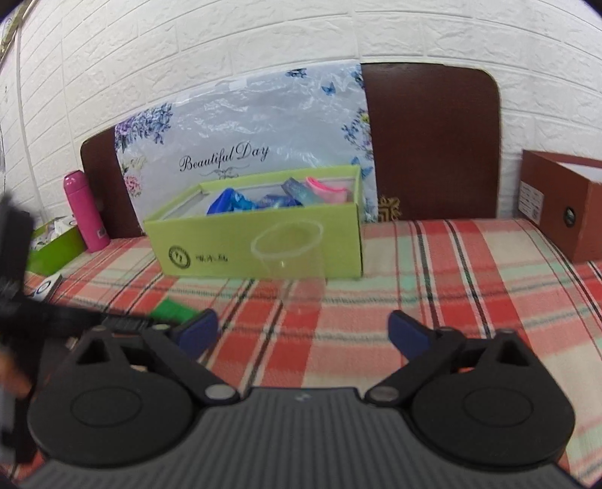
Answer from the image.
Operator: Please report the distance between the lens and the point at (368,9). No need to be exact.
Robot: 300 millimetres
Operator: From the camera's point of view, is the point at (390,61) more than 780 millimetres away? (yes/no)
Robot: no
Operator: How far is the point at (131,255) from me, looking through this camera? No need to be exact.
Robot: 459 millimetres
Operator: depth from camera for the point at (351,244)
No need to be exact.
Robot: 284 millimetres
Operator: Distance, the point at (368,9) to the point at (373,176)? No need to be exact.
Robot: 270 millimetres
Operator: How big is the depth gap between the point at (80,184) and the point at (373,176)? No need to be exact.
Robot: 68 millimetres
Operator: So how far away from us is the point at (514,324) in this picture? No need to be exact.
Robot: 200 millimetres
